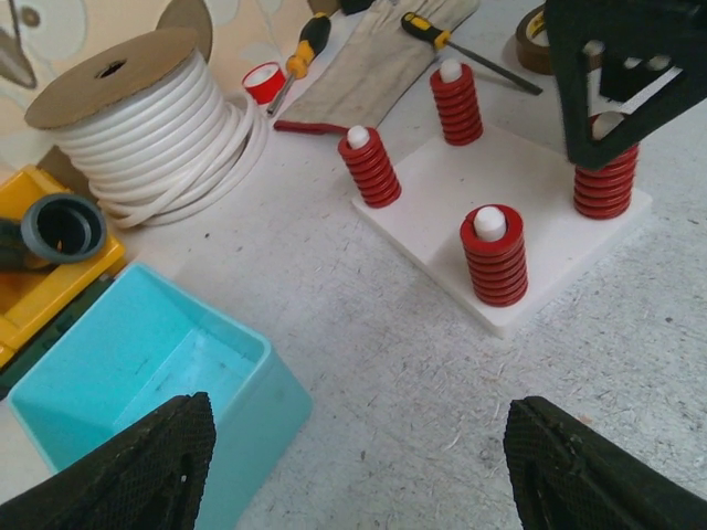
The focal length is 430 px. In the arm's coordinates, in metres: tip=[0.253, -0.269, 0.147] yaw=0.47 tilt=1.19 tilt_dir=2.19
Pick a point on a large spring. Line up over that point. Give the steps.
Large spring: at (453, 85)
Going straight down, the gripper lands: below the picture
Error right in the picture ≈ 0.041 m
Error up in the picture ≈ 0.249 m
Picture right, in the arm's axes = (cos(yaw), sin(yaw)) = (cos(0.47), sin(0.47)) = (0.892, 0.453)
Picture up, in the arm's axes = (-sin(yaw), cos(yaw)) = (-0.453, 0.892)
Move = error right × picture right + error up × picture up = 0.041 × (0.892, 0.453) + 0.249 × (-0.453, 0.892) = (-0.076, 0.241) m
Target = tip + move = (0.253, -0.269) + (-0.076, 0.241) = (0.177, -0.028) m
Length of the move = √((-0.076)² + 0.241²) = 0.253 m
Already lined up (within 0.02 m)? 0.253 ≥ 0.02, so no
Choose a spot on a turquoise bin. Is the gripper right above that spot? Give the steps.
Turquoise bin: at (148, 345)
Going straight down, the gripper lands: below the picture
Error right in the picture ≈ -0.200 m
Error up in the picture ≈ 0.119 m
Picture right, in the arm's axes = (cos(yaw), sin(yaw)) = (cos(0.47), sin(0.47)) = (0.892, 0.453)
Picture up, in the arm's axes = (-sin(yaw), cos(yaw)) = (-0.453, 0.892)
Move = error right × picture right + error up × picture up = -0.200 × (0.892, 0.453) + 0.119 × (-0.453, 0.892) = (-0.232, 0.016) m
Target = tip + move = (0.253, -0.269) + (-0.232, 0.016) = (0.021, -0.253) m
Length of the move = √((-0.232)² + 0.016²) = 0.233 m
Lined up (within 0.02 m)? 0.233 ≥ 0.02, so no
